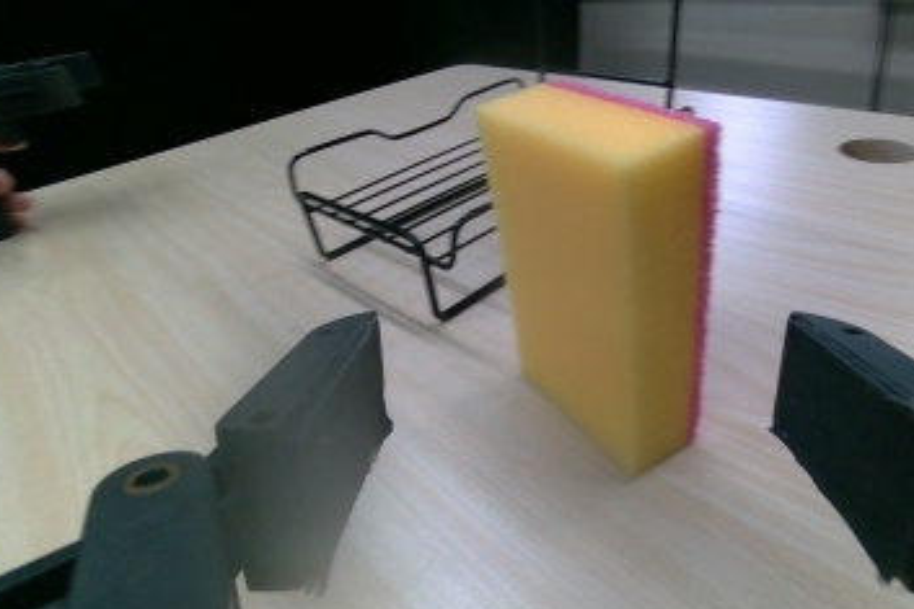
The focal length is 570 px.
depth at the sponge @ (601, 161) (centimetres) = 13
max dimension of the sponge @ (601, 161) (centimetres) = 11
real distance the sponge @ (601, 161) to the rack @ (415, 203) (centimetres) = 28
